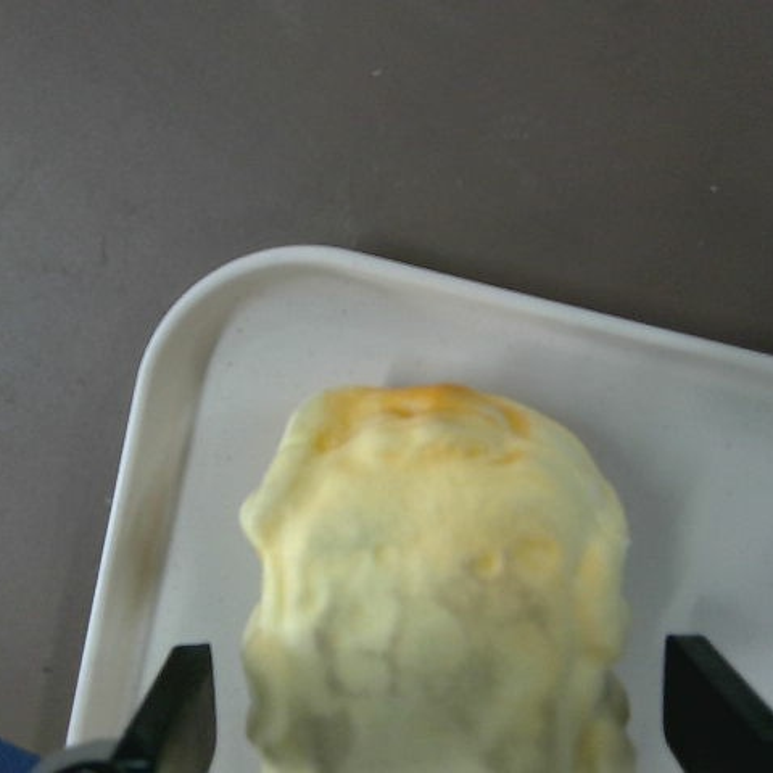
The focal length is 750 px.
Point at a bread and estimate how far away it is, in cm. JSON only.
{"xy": [437, 532], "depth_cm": 12.0}
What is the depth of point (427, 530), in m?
0.120
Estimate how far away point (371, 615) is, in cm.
12.1
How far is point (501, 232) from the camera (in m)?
0.152
